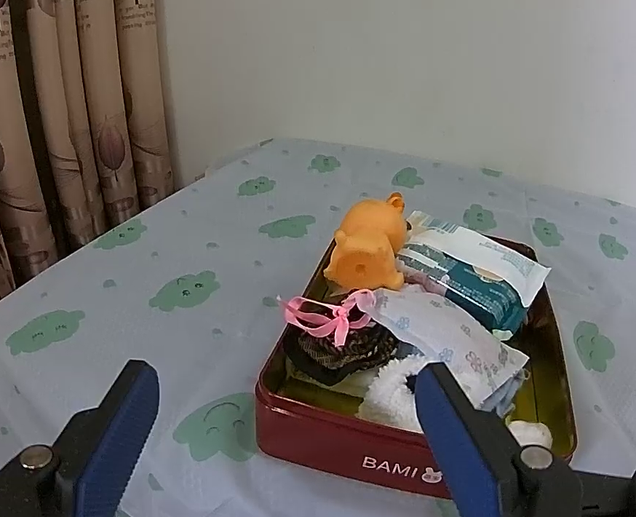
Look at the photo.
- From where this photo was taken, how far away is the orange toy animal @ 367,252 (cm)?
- 29.2 cm.
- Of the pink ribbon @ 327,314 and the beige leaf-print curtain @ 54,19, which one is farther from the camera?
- The beige leaf-print curtain.
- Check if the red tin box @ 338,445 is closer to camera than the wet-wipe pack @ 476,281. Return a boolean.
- True
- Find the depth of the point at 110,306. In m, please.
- 0.342 m.
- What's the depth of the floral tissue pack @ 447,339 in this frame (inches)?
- 9.5 in.
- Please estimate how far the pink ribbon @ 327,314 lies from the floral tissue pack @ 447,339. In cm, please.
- 7.4 cm.
